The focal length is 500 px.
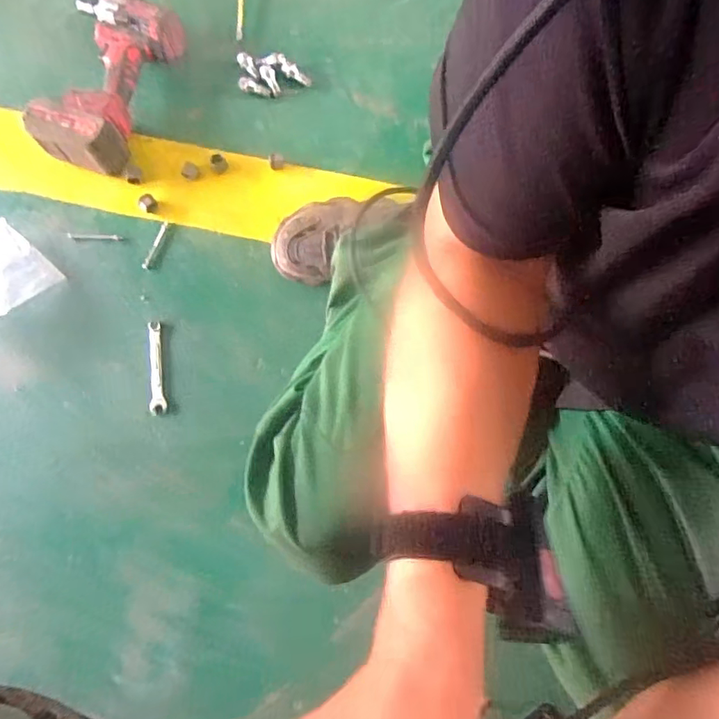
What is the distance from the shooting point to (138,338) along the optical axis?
0.668 meters

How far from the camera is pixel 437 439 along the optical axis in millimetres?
249

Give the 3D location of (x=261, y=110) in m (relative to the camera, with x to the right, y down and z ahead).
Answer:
(-0.145, -0.369, 0.742)

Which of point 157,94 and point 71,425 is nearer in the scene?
point 71,425

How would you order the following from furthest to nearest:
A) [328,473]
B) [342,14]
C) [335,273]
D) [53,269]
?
[342,14]
[53,269]
[335,273]
[328,473]

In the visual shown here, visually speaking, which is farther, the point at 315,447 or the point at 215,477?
the point at 215,477

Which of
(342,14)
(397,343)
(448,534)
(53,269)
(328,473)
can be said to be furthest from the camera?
(342,14)

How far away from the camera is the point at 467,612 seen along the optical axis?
0.213 metres

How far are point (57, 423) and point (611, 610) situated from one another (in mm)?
633

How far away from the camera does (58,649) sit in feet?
1.909

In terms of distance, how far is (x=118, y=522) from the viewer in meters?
0.606

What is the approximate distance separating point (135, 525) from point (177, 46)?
2.224ft

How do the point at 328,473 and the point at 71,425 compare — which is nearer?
the point at 328,473

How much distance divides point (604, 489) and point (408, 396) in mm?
182

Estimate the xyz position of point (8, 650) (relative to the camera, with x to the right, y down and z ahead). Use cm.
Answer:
(-40.5, 33.6, 58.2)

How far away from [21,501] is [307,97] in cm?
66.6

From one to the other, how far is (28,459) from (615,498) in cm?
64.8

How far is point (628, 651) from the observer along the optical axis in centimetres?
27.6

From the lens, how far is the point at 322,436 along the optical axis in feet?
1.279

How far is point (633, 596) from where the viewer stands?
0.299 m

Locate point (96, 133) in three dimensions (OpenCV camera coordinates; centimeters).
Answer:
(-34.6, -29.7, 65.9)

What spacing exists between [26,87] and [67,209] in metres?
0.258

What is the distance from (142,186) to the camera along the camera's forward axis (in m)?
0.713
